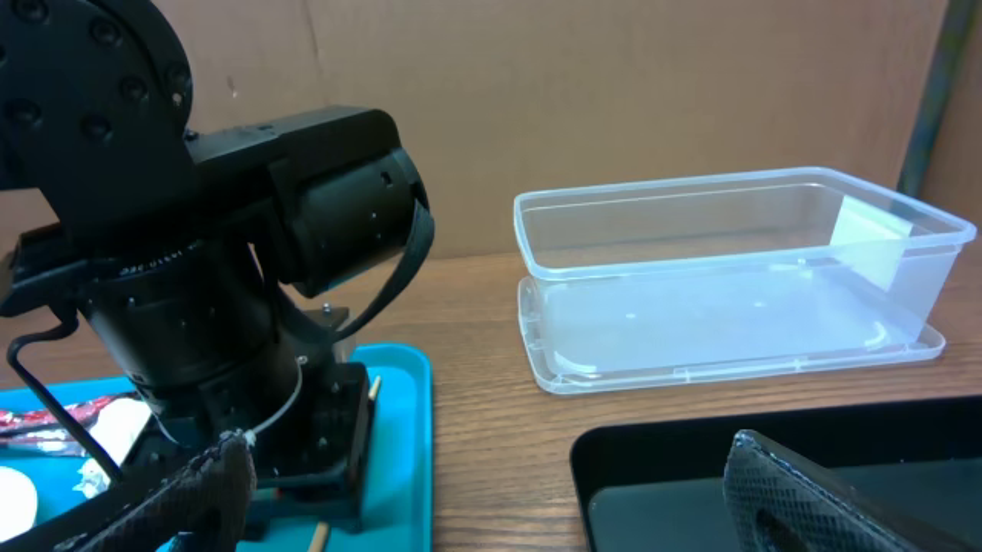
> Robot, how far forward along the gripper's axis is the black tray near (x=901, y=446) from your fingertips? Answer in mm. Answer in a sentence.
The along-axis distance from the fingertips to the black tray near (x=901, y=446) works out to 156 mm.
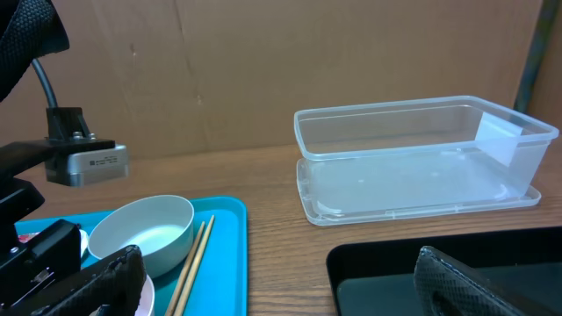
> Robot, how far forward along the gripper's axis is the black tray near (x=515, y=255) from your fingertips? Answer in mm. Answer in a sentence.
The along-axis distance from the fingertips to the black tray near (x=515, y=255) works out to 155 mm.
